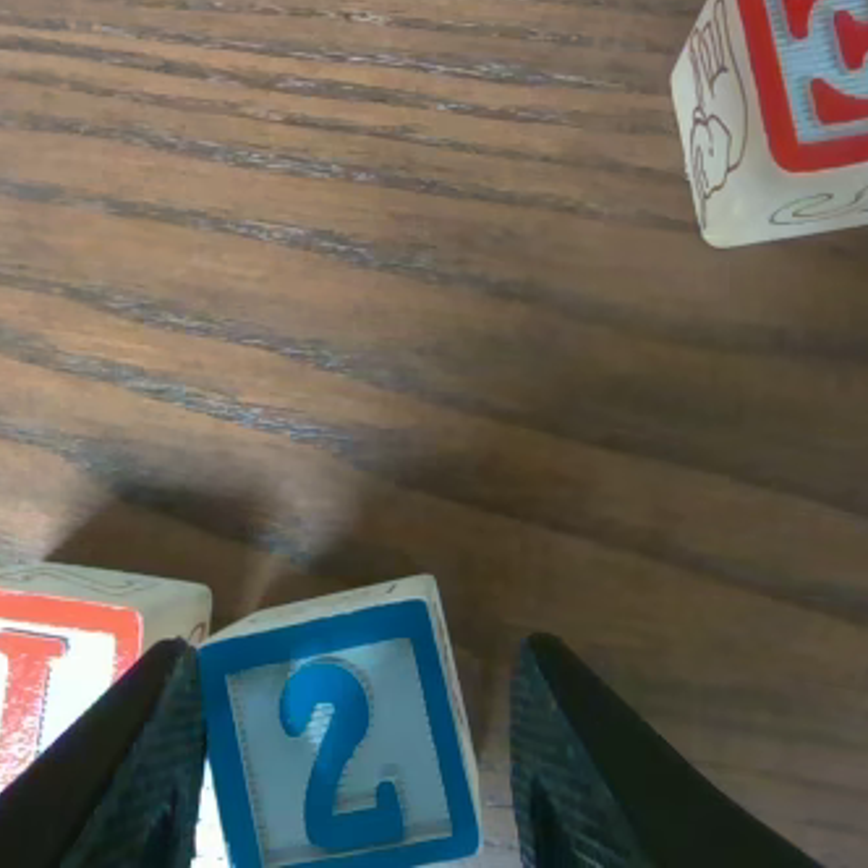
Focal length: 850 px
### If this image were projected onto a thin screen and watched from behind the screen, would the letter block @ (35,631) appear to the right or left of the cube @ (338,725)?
right

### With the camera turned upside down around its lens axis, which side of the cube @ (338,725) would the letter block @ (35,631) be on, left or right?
right

